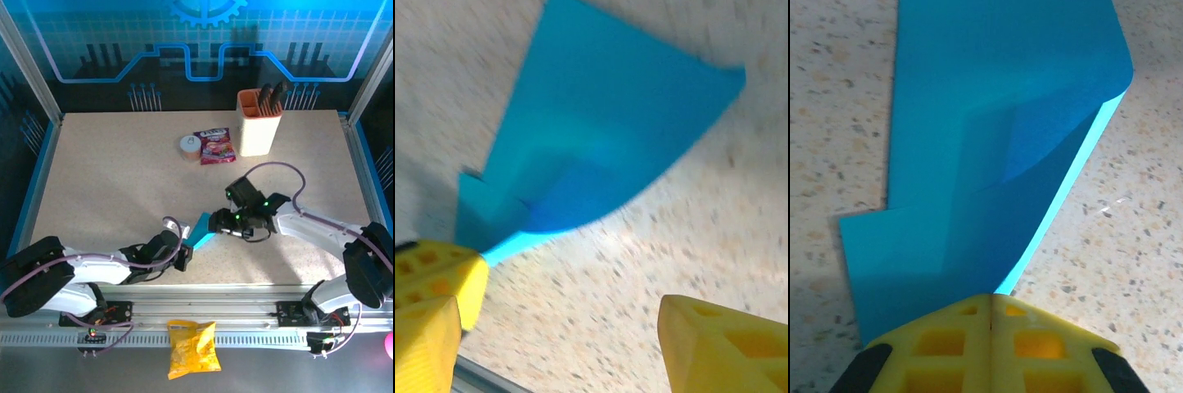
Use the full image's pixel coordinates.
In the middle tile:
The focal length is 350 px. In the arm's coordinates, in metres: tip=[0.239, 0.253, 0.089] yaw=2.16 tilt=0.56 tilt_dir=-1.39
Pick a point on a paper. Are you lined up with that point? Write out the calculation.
Paper: pixel (605, 129)
Going straight down, the gripper lands at: (643, 223)
Error right in the picture ≈ -0.019 m
Error up in the picture ≈ 0.042 m
Picture right, in the arm's axes = (cos(yaw), sin(yaw)) = (cos(2.16), sin(2.16)) = (-0.556, 0.831)
Picture up, in the arm's axes = (-sin(yaw), cos(yaw)) = (-0.831, -0.556)
Move = error right · picture right + error up · picture up = -0.019 · (-0.556, 0.831) + 0.042 · (-0.831, -0.556) = (-0.024, -0.039) m
Target = tip + move = (0.239, 0.253) + (-0.024, -0.039) = (0.215, 0.214) m
Length of the move = √((-0.024)² + (-0.039)²) = 0.046 m
Lined up (within 0.02 m)? 0.046 ≥ 0.02, so no
